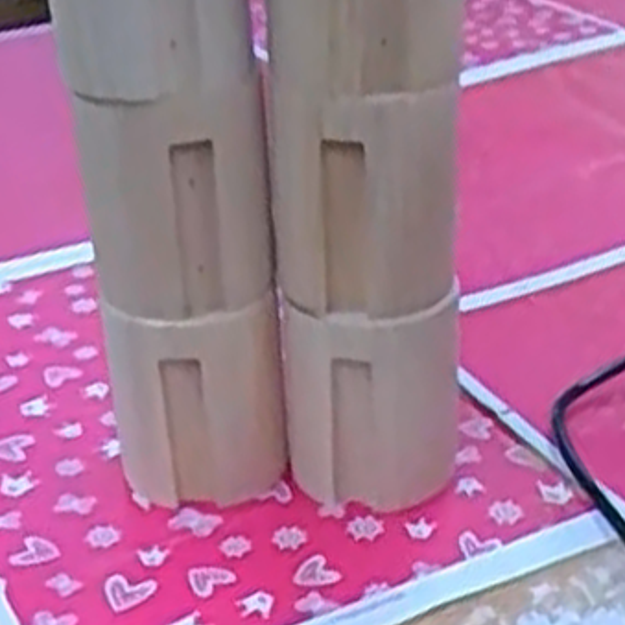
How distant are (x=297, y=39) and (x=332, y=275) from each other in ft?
0.332

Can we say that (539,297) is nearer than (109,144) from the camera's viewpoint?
No

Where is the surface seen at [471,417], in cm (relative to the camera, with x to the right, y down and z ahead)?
(8.1, 5.4, 69.9)

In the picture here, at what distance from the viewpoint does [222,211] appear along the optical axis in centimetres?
59.3

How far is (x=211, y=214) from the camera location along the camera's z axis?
1.942 ft

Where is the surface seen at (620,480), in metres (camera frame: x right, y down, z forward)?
(0.147, 0.080, 0.646)

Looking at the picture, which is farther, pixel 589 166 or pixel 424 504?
pixel 589 166

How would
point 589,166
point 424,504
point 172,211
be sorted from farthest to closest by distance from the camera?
point 589,166, point 424,504, point 172,211

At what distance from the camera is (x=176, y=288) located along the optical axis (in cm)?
60.1

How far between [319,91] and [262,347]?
0.121m

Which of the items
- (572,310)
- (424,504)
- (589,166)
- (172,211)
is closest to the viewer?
(172,211)

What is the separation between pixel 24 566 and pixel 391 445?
17.3cm

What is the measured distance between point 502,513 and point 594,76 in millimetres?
606

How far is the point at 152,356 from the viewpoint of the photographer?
61.7 centimetres

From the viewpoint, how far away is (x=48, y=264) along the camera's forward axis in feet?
2.893

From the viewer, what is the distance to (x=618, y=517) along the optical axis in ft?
2.009

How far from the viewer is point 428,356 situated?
62.0 cm

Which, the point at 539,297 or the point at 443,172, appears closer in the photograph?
the point at 443,172

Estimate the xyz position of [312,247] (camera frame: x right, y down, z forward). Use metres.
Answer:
(0.000, -0.028, 0.598)

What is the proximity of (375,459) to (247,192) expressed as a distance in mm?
139

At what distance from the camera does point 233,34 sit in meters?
0.587

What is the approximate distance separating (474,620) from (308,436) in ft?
0.403

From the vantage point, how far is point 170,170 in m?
0.575
